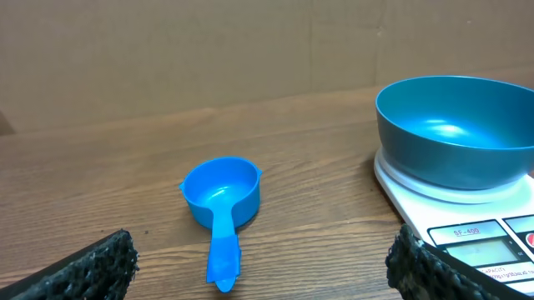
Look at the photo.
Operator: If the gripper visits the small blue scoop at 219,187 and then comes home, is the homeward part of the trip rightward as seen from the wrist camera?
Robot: yes
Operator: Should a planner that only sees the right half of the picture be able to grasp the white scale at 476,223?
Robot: yes
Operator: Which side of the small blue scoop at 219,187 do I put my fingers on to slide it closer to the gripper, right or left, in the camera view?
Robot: left
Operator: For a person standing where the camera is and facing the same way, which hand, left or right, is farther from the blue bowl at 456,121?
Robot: left
